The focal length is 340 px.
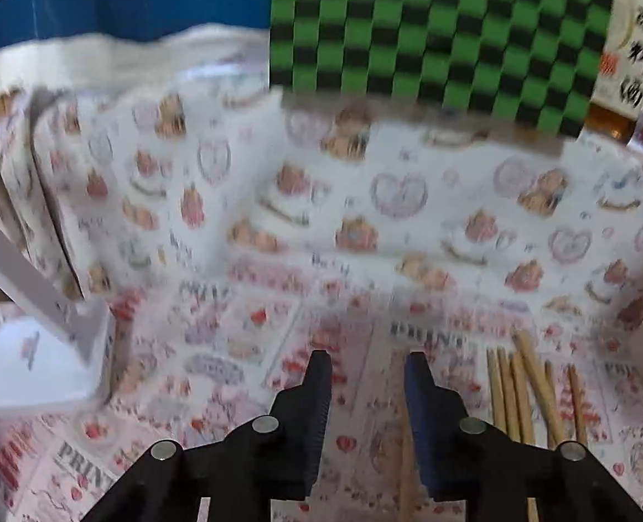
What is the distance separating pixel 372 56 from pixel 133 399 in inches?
9.43

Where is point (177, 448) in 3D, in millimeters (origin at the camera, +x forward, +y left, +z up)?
(69, 37, -45)

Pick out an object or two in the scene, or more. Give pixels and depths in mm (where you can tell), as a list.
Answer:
- green checkered box (436, 14): 123 mm
- white stand (49, 342)

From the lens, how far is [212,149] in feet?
0.730

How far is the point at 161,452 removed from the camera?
0.067 meters

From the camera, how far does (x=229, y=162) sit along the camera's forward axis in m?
0.223

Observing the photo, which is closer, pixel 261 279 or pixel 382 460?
pixel 382 460

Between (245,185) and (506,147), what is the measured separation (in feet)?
0.567

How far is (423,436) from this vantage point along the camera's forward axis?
0.075 m

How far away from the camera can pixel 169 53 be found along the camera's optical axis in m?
0.219

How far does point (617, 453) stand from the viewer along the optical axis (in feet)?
0.416

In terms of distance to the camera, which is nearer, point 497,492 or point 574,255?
point 497,492

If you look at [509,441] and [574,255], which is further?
[574,255]

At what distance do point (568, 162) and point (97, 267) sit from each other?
1.384 feet

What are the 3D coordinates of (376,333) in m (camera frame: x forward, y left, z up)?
(0.221, -0.036, -0.048)

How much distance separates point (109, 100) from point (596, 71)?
334mm

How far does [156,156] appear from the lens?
239mm

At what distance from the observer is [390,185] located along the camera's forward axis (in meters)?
0.209
